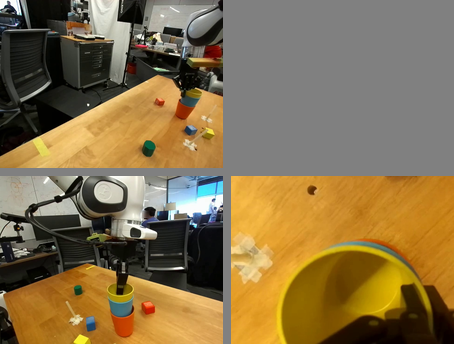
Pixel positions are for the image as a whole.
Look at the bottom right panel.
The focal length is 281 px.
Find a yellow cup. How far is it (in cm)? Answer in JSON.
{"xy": [308, 305], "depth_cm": 18.4}
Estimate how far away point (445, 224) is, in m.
0.277
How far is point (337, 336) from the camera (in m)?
0.111
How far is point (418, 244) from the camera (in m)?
0.283
